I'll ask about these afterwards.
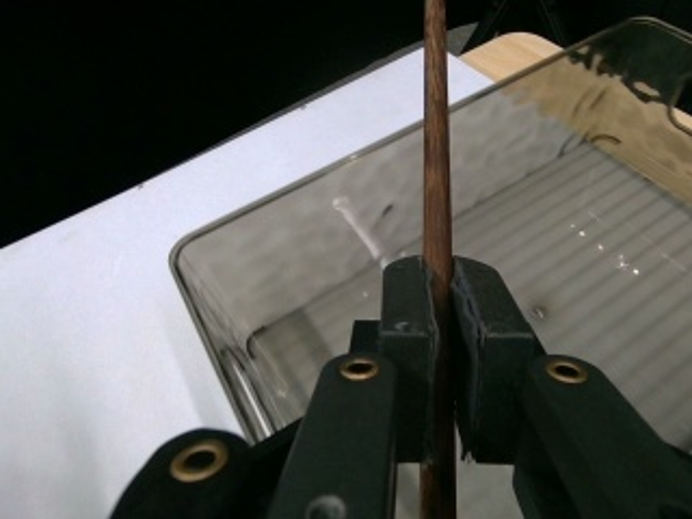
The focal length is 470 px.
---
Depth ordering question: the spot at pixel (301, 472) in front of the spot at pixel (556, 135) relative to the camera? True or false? true
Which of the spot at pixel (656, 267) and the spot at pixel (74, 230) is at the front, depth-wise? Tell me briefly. Going with the spot at pixel (656, 267).
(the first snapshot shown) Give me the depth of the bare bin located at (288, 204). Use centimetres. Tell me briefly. Its depth is about 19.9 cm.
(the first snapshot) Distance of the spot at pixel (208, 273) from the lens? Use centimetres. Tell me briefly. I'd say 19.9 cm.
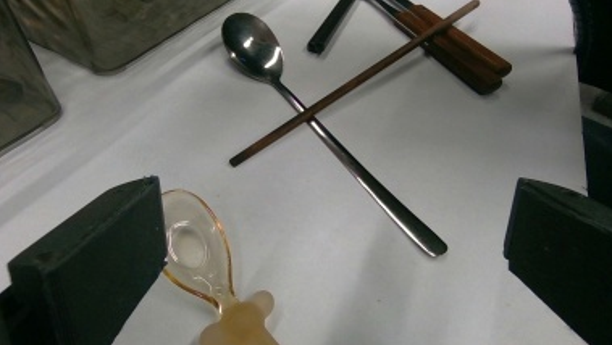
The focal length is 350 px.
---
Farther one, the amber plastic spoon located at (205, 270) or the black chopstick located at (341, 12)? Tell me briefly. The more distant is the black chopstick.
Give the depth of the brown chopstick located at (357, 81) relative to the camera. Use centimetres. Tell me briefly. Close to 22.0 cm.
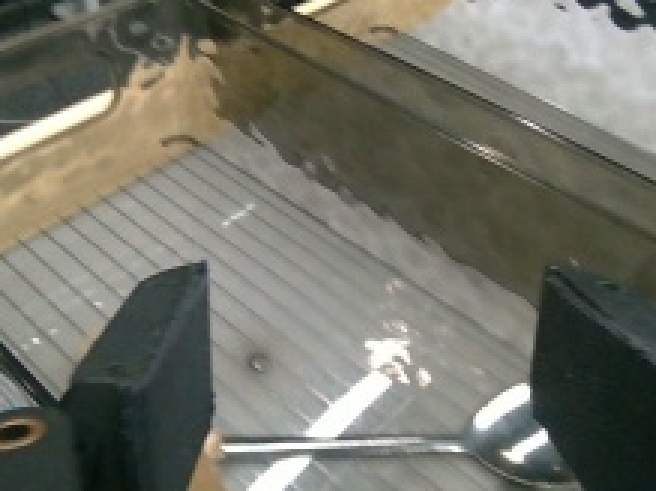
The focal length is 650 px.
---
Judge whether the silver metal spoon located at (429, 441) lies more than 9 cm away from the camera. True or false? true
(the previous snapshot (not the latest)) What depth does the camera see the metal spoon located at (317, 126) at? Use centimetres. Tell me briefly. Its depth is about 19.3 cm.
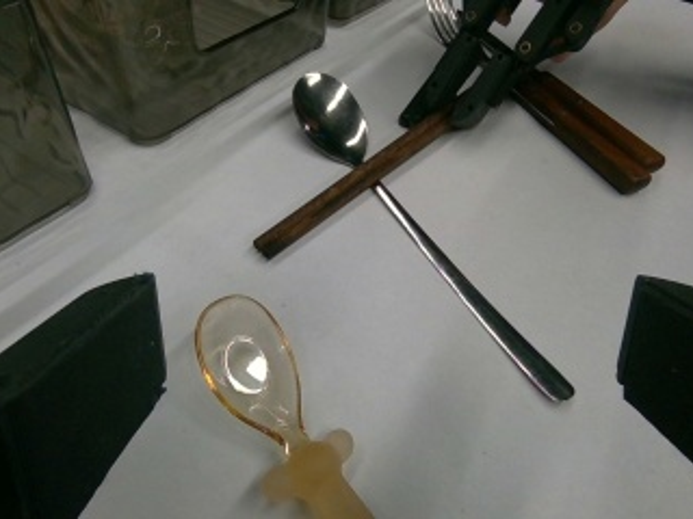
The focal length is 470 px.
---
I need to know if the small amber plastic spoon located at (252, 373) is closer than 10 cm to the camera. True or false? false
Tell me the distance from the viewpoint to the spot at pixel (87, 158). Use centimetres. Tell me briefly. I'd estimate 20.3 cm.
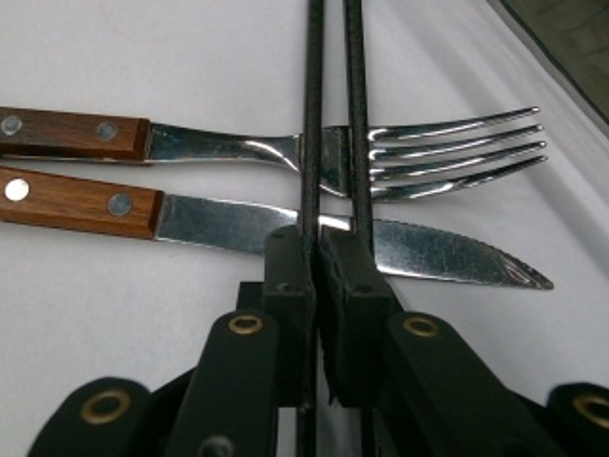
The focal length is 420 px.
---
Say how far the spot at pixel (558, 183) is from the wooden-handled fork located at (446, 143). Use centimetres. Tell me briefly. Roughly 3.6 cm in a straight line.
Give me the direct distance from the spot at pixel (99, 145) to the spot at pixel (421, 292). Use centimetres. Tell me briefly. Roughly 9.5 cm.
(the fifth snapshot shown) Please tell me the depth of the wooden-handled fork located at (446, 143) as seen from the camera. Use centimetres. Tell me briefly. The wooden-handled fork located at (446, 143) sits about 12.2 cm away.
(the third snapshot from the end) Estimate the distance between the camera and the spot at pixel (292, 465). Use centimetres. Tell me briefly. Around 21.2 cm.
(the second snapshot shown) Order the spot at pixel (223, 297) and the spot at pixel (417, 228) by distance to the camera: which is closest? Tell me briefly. Looks like the spot at pixel (223, 297).
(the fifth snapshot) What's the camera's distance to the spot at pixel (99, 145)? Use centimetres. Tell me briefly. That's 10.8 cm.
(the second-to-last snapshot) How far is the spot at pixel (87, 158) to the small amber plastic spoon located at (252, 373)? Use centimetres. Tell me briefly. 12.7 cm
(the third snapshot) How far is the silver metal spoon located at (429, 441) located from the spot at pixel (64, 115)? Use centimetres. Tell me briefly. It comes to 20.2 cm.
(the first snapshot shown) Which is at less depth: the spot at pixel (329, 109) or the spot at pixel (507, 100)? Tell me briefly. The spot at pixel (507, 100) is nearer the lens.
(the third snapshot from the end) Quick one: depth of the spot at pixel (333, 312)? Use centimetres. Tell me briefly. Roughly 26.0 cm from the viewpoint.
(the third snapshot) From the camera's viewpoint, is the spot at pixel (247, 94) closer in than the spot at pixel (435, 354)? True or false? false
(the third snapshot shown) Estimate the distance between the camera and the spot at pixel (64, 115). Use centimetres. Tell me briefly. Maybe 28.0 cm.
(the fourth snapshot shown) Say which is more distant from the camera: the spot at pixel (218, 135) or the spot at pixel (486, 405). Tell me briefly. The spot at pixel (218, 135) sits farther back.
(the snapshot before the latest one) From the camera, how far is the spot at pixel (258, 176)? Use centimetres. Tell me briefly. Around 21.0 cm.
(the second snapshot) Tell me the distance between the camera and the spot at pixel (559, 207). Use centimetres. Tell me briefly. I'd say 6.5 cm.
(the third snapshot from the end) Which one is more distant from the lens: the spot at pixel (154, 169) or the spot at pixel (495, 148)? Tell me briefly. Farther: the spot at pixel (154, 169)
